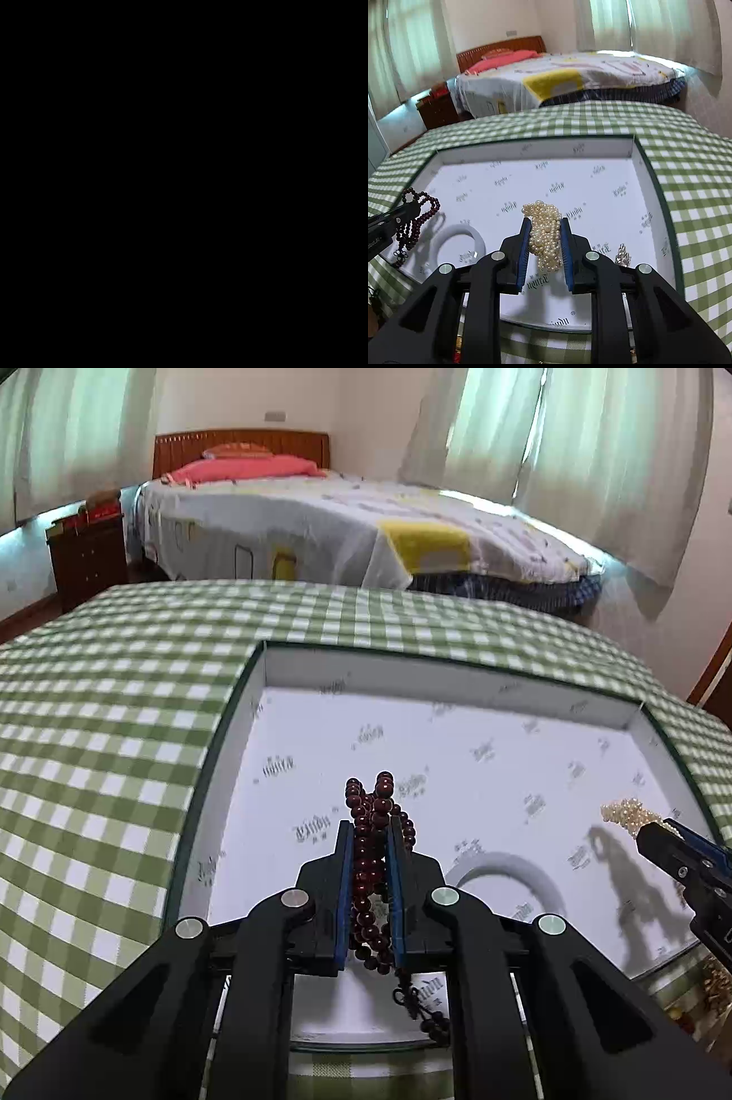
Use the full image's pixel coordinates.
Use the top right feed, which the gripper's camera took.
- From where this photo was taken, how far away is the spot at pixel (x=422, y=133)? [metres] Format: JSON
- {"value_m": 1.92}
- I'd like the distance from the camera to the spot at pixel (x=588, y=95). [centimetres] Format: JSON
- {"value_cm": 57}
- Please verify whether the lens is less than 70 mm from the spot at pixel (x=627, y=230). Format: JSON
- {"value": false}
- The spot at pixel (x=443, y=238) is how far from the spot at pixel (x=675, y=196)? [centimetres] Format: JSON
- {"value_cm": 28}
